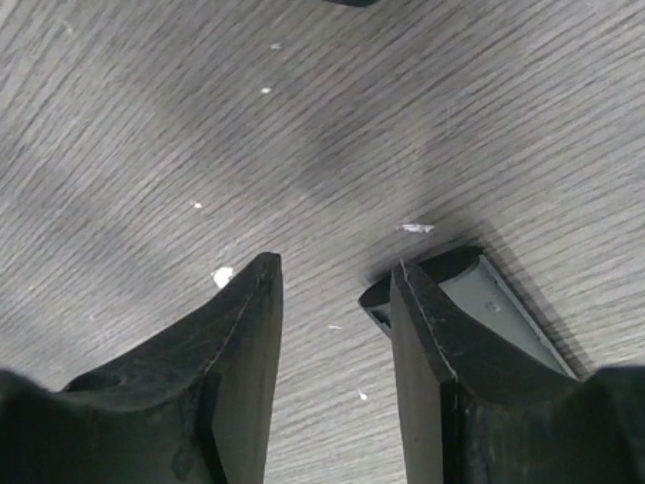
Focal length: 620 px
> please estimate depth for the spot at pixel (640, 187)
It's 0.133 m away.
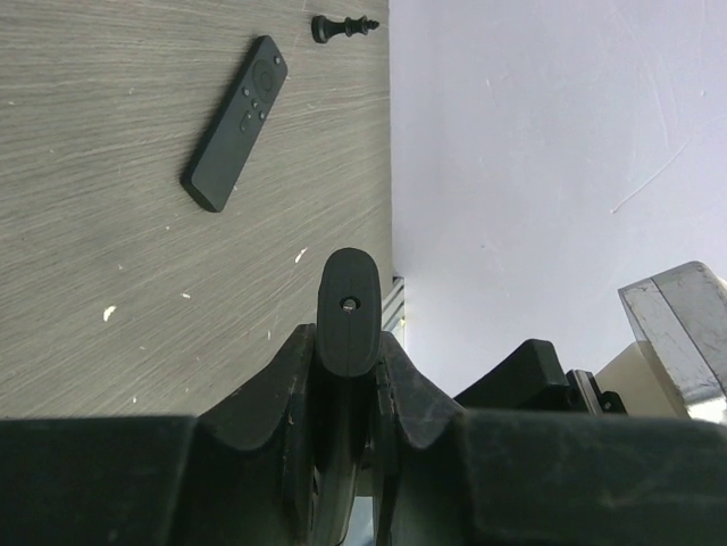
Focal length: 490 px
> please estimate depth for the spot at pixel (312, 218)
It's 0.511 m away.
